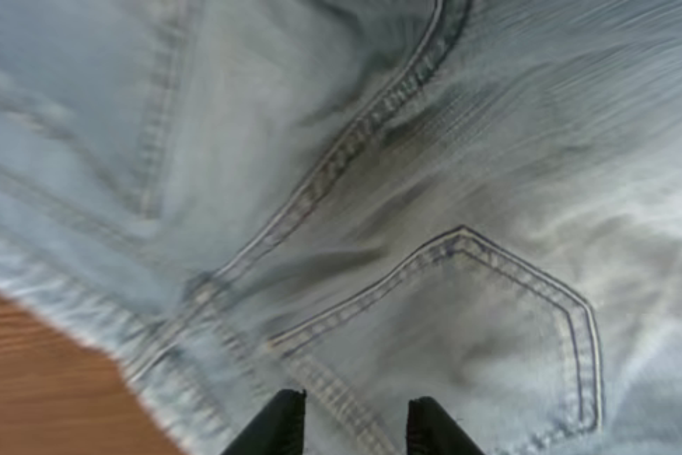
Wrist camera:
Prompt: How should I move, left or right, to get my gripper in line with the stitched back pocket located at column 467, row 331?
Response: right

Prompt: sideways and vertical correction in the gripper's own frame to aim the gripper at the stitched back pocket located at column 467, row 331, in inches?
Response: right: 2.1 inches, down: 2.4 inches

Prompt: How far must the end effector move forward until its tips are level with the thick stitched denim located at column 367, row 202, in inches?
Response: 4.8 inches

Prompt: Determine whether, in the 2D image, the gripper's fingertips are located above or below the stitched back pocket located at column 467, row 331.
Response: below

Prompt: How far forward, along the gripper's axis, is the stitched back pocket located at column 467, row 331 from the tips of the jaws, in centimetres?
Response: 11.4 centimetres

